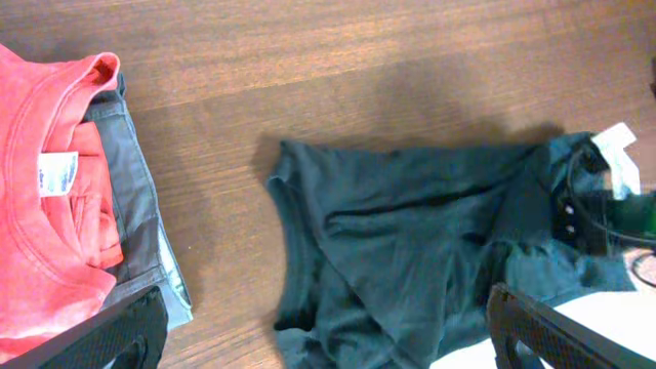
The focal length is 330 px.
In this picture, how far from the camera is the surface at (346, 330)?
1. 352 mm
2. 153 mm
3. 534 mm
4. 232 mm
1.
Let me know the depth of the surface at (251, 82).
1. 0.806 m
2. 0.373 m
2.
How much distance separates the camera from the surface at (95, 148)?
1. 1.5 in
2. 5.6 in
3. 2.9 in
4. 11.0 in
4.
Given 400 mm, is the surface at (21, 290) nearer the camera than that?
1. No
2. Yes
2.
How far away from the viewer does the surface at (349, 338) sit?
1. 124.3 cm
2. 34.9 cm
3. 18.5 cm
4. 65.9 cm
2.
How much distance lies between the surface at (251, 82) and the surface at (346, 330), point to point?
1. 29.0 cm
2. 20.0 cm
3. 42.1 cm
1.
